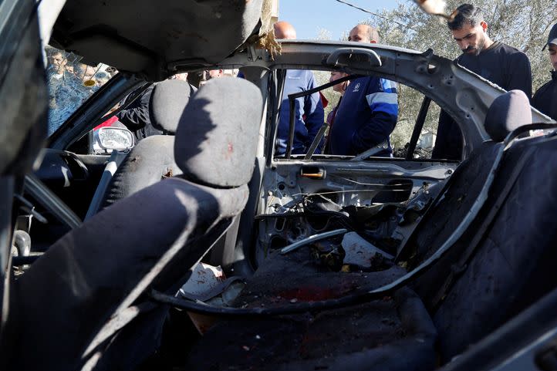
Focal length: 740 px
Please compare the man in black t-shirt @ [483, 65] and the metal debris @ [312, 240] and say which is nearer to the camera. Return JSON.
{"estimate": "metal debris"}
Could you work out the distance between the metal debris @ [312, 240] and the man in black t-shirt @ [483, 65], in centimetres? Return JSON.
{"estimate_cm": 156.6}
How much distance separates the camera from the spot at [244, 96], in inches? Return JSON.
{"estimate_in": 70.0}
